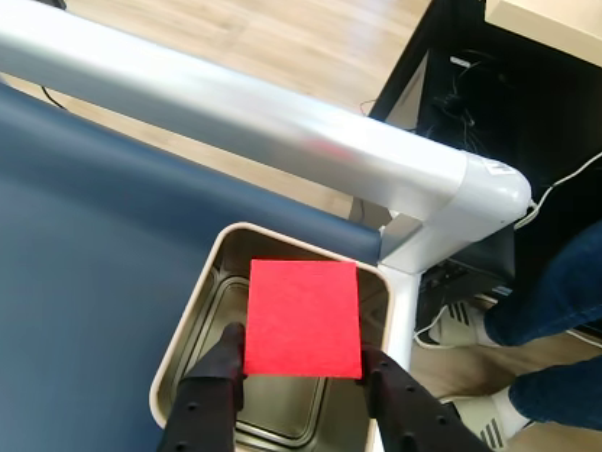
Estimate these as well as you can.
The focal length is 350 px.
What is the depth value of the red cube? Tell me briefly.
12.0 cm, roughly.
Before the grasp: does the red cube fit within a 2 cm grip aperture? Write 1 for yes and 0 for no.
0
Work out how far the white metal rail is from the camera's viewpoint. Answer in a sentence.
That's 17.2 cm.
